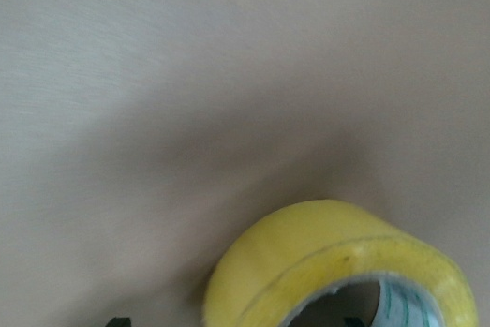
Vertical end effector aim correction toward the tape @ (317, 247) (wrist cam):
up
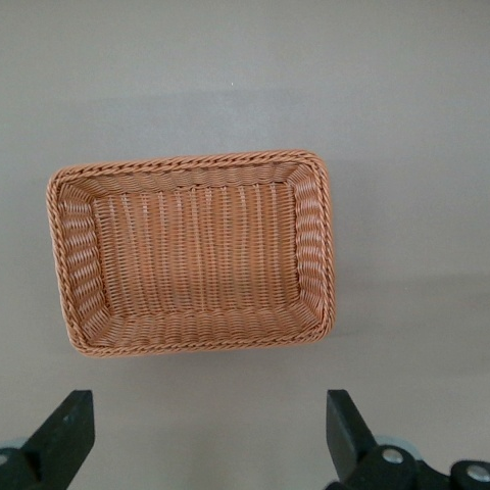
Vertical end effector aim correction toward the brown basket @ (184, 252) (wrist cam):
up
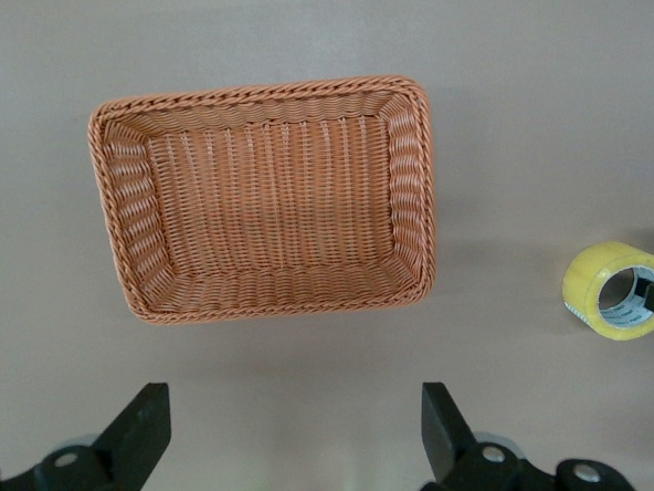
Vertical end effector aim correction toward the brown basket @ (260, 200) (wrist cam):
up
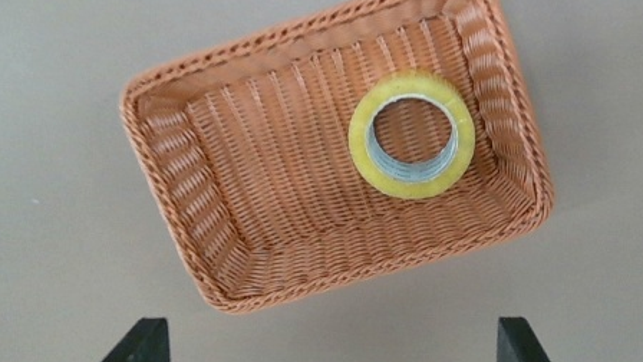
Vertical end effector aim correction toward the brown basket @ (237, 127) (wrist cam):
up
